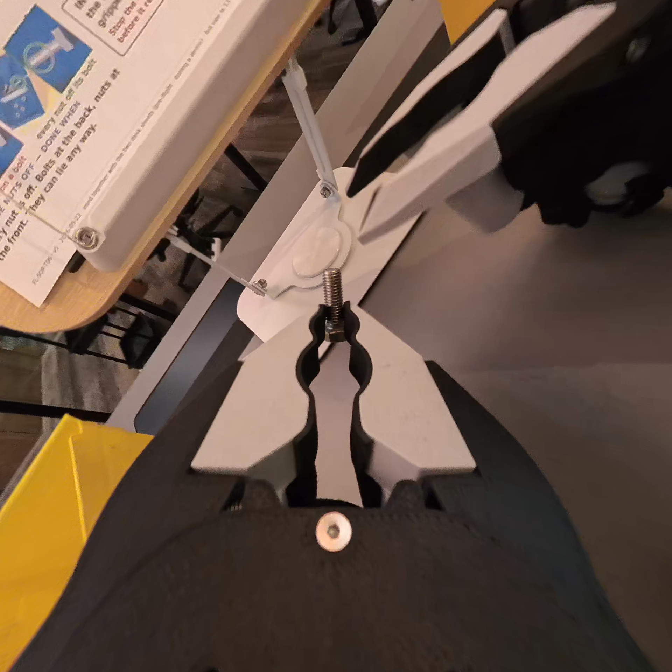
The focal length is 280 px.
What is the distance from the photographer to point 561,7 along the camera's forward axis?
109mm

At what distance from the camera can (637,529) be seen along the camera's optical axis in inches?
5.21

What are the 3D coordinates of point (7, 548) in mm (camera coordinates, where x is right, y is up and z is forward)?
(-327, -212, 281)

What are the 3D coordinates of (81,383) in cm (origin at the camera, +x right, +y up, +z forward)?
(-214.0, -39.6, 237.0)

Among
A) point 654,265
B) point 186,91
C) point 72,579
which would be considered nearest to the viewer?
point 72,579

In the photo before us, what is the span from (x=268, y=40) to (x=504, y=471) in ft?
0.750

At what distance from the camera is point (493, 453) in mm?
66

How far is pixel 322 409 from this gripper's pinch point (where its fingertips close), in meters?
0.123

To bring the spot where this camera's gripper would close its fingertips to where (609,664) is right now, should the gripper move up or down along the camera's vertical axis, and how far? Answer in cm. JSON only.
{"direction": "down", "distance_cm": 5.9}

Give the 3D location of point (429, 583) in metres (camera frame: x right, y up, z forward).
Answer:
(0.014, -0.038, 0.043)

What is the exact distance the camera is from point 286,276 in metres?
0.325

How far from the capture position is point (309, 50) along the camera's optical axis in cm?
234.9

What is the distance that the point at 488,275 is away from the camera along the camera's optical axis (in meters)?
0.212

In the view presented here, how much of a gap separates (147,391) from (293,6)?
445mm

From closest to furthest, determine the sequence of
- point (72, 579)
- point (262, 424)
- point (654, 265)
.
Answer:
point (72, 579)
point (262, 424)
point (654, 265)

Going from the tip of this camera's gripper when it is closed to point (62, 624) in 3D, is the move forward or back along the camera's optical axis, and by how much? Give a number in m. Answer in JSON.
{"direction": "back", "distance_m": 0.109}

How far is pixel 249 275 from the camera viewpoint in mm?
381

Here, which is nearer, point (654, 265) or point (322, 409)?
point (654, 265)

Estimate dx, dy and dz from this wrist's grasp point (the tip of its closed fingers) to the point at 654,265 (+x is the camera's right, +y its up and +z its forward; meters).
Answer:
(0.185, 0.025, 0.012)

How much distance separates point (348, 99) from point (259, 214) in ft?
0.679

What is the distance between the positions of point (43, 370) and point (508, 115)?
171.34 inches

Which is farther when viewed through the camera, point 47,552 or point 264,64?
point 47,552

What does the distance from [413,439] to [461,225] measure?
0.224 metres

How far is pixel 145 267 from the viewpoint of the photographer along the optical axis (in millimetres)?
2529

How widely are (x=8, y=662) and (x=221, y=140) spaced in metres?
0.473

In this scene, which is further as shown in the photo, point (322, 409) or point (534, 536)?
point (322, 409)

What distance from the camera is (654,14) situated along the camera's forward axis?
0.075 m
